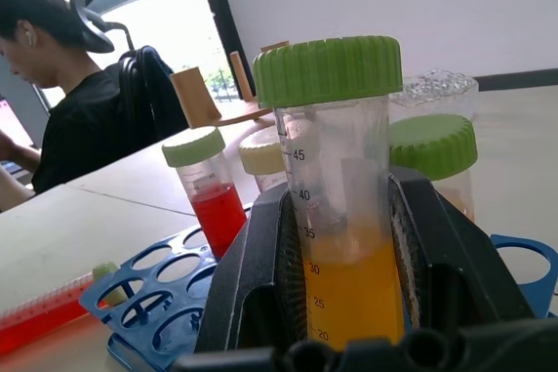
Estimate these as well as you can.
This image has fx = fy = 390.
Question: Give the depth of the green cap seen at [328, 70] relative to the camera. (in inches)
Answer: 3.0 inches

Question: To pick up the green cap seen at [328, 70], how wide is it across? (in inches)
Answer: 0.5 inches

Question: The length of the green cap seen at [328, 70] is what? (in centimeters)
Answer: 3.2 centimeters

